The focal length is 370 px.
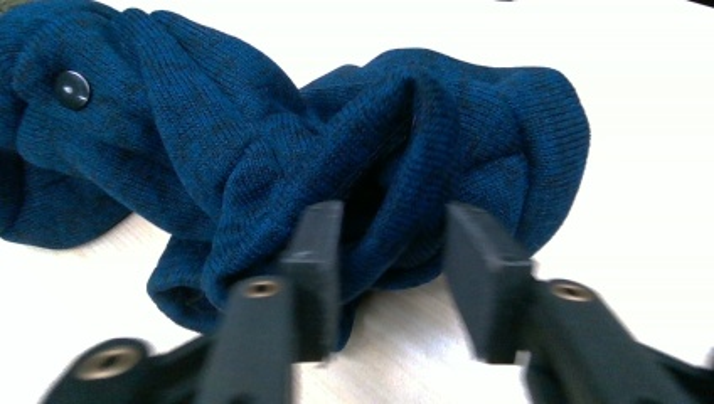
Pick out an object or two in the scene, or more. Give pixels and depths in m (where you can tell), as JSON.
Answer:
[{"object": "small dark round button", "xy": [71, 90], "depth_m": 0.120}, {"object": "garment", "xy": [404, 159]}]

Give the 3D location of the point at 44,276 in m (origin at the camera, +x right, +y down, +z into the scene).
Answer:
(-0.152, 0.037, 0.177)

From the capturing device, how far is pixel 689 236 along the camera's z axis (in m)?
0.19

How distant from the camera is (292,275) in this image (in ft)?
0.23

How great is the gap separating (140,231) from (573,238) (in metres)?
0.23

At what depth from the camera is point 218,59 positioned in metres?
0.12

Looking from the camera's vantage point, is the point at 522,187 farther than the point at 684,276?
No

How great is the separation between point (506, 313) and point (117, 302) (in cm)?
17.5

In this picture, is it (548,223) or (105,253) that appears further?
(105,253)

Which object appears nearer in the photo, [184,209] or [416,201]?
[416,201]

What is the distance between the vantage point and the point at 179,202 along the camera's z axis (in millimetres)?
128

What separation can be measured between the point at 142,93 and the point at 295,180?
0.06 m

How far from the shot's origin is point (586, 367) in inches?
1.95

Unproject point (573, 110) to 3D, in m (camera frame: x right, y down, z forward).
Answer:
(0.062, -0.026, 0.105)

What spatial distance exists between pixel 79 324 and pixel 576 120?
214mm

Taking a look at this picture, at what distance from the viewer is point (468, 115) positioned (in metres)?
0.10

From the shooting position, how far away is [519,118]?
108mm

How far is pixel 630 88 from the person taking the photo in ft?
0.84
